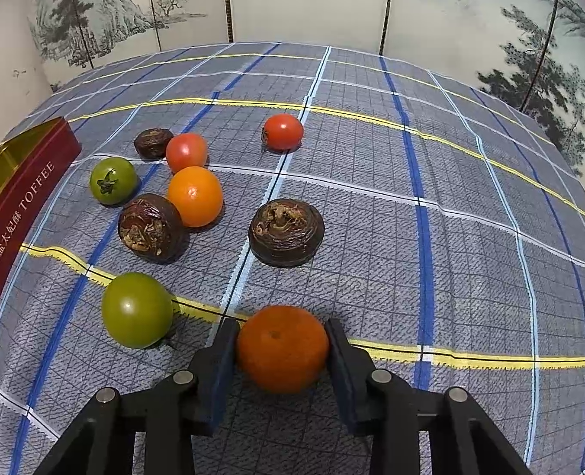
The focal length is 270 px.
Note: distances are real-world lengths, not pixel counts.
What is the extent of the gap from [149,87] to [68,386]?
15.76 inches

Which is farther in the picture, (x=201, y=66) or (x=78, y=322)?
(x=201, y=66)

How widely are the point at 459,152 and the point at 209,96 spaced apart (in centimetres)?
28.5

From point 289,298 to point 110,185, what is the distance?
0.465 feet

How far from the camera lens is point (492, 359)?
0.111 meters

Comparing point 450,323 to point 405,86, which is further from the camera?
point 405,86

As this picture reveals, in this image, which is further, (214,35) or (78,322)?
(214,35)

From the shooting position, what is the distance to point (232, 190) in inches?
6.98

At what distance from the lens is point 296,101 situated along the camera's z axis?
0.863 feet

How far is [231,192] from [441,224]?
14.7 cm

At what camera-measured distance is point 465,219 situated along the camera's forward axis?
171 millimetres

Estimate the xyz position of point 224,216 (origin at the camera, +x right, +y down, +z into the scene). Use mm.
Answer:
(-43, -14, 164)

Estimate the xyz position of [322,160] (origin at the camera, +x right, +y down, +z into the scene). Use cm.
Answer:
(2.4, -6.0, 20.0)

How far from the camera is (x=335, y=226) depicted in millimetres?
162

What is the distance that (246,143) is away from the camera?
21.2 centimetres

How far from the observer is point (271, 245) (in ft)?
0.429

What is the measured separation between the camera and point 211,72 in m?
0.334
